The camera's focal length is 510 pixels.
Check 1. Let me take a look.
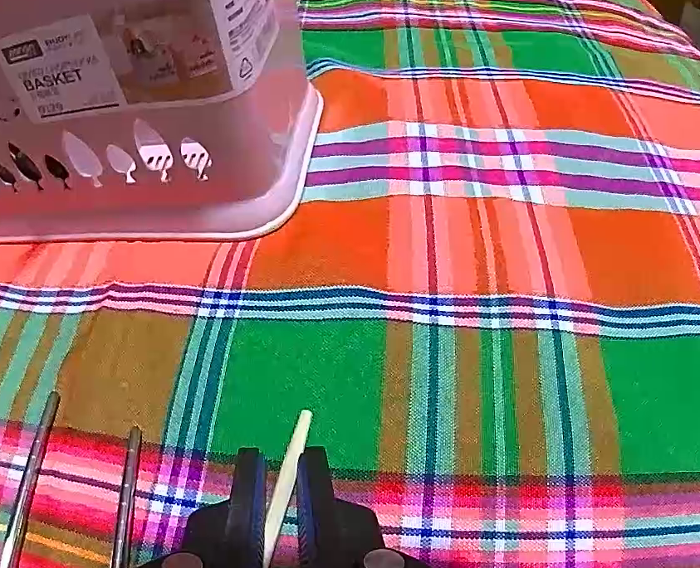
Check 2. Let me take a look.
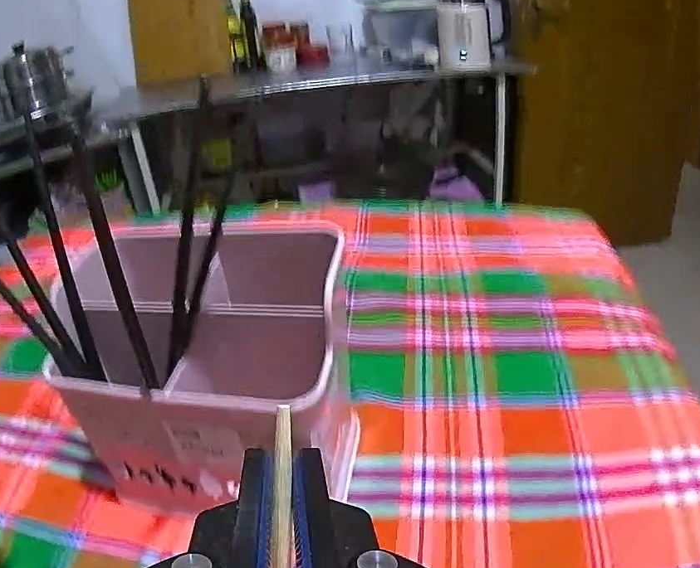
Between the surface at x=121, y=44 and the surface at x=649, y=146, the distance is 1.905 m.
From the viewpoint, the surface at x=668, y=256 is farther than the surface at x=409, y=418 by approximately 1.496 m.
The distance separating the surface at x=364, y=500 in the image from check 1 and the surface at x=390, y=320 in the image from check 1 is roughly 0.052 m.
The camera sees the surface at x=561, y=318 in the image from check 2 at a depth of 0.390 m.
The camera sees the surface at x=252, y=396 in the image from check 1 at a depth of 0.135 m.
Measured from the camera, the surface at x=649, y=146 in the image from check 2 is 1.654 m away.
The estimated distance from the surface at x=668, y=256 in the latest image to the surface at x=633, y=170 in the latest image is 0.409 m.
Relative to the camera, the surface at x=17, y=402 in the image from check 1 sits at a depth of 0.137 m.
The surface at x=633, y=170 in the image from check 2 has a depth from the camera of 1.689 m.
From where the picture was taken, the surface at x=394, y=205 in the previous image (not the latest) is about 0.174 m away.
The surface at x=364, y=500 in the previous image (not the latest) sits 0.116 m from the camera.
